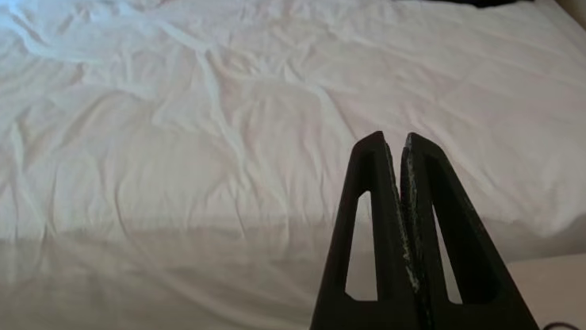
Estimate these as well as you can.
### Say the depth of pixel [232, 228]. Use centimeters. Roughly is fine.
Close to 69 cm.

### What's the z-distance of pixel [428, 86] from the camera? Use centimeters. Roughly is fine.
Close to 87 cm.

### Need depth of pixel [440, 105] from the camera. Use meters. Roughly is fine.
Its depth is about 0.82 m.

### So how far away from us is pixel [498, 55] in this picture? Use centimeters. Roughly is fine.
It's about 95 cm away.

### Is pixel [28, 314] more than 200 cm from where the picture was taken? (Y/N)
N

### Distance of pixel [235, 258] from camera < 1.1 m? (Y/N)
Y

